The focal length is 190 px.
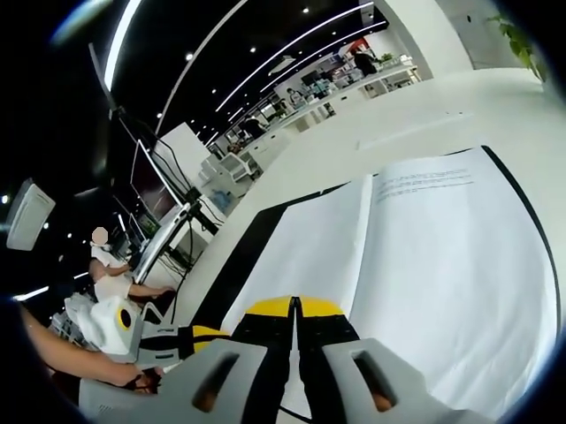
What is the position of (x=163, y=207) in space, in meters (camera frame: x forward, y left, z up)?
(0.510, 0.419, 0.029)

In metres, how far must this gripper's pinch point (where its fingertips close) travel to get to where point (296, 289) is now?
0.073

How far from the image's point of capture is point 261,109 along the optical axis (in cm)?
499.1

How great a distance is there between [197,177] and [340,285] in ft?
14.252

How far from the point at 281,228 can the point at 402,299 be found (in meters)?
0.241

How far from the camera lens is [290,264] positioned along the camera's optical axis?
0.778ft

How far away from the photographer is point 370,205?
8.36 inches

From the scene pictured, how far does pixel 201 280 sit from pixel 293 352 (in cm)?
32.6

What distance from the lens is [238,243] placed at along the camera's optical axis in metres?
0.398

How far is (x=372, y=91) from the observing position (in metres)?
3.092

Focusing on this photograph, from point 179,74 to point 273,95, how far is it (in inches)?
134.34

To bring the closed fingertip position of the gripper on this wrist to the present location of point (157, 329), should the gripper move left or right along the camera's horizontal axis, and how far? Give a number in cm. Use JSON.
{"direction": "left", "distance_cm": 18.4}

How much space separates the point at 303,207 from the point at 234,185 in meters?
3.299

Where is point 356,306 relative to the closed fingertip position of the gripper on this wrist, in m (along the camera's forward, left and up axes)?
(0.007, -0.050, -0.013)

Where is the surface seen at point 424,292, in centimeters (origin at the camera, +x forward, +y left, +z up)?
(10.3, -9.8, -5.6)

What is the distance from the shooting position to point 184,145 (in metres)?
3.718

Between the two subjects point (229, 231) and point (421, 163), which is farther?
point (229, 231)

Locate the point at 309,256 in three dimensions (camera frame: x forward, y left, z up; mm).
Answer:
(223, -23, -50)

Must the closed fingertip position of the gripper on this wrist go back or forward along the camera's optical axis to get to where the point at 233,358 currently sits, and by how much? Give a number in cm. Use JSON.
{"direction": "back", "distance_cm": 7.7}

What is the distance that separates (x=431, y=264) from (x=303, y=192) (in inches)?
11.77

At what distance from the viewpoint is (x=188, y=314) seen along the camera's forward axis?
301 mm

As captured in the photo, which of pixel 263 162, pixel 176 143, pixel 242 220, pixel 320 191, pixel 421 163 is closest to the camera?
pixel 421 163

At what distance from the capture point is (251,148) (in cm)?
277.0

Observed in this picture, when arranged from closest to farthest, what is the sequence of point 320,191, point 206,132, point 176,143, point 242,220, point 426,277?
point 426,277, point 320,191, point 242,220, point 176,143, point 206,132

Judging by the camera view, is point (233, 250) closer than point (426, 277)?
No

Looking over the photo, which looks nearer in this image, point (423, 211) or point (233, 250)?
point (423, 211)

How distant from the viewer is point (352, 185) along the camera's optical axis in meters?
0.277
